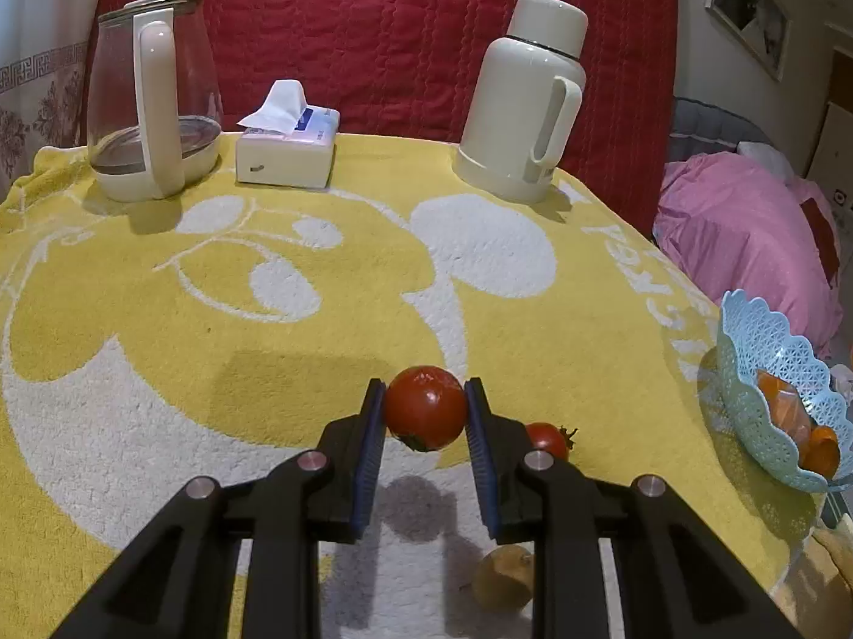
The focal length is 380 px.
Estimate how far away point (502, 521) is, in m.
0.064
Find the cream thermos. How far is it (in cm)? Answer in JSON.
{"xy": [526, 98], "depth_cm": 35.2}
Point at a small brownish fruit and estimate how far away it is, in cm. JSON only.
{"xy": [502, 568], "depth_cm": 11.0}
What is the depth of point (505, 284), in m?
0.287
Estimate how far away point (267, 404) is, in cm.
16.8
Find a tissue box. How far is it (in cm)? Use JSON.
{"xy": [288, 147], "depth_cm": 31.3}
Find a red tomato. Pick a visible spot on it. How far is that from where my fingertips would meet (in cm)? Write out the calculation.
Where the fingertips would meet: at (424, 391), depth ≈ 13.1 cm
Red tomato: at (425, 406), depth ≈ 11.1 cm
Ahead = object depth - fingertip depth = 11.1 - 13.1 = -2.0 cm
Right of the fingertips ≈ 0.0 cm
Down from the fingertips ≈ 0.0 cm
Distance = √(ahead² + right² + down²) = √((-2.0)² + 0.0² + 0.0²) = 2.0 cm
